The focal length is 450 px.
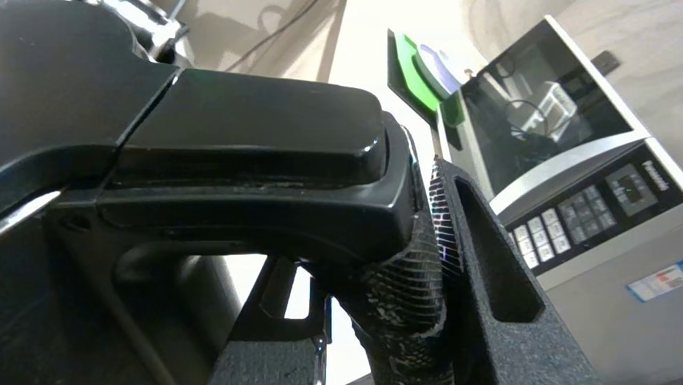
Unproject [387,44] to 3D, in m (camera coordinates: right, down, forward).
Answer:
(0.103, -0.325, 1.004)

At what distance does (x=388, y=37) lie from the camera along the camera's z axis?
1037 mm

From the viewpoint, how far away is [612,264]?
47.7 centimetres

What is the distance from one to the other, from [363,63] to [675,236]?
56.4 centimetres

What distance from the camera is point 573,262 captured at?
482 millimetres

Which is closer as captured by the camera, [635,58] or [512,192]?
[512,192]

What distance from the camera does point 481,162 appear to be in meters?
0.688

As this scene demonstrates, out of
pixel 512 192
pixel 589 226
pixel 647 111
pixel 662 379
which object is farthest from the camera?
pixel 647 111

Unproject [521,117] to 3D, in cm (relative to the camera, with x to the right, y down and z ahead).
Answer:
(26.9, -11.1, 66.9)

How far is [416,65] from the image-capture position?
1.026 metres

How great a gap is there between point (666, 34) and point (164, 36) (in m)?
1.208

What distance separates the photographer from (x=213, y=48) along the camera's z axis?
1.510m

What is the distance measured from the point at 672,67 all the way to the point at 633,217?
0.750 metres

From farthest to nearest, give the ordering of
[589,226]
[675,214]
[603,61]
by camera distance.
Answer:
[603,61] → [589,226] → [675,214]

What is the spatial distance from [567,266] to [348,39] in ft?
1.880

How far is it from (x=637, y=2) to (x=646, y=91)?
343mm

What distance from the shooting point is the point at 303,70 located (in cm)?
118.7

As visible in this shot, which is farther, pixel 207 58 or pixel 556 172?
pixel 207 58

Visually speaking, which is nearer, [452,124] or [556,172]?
[556,172]

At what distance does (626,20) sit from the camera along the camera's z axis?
3.852 ft

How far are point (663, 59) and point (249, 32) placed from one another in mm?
1139

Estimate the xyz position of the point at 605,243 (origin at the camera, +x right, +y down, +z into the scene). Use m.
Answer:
(0.273, 0.053, 0.460)

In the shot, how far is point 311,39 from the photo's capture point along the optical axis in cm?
131.1
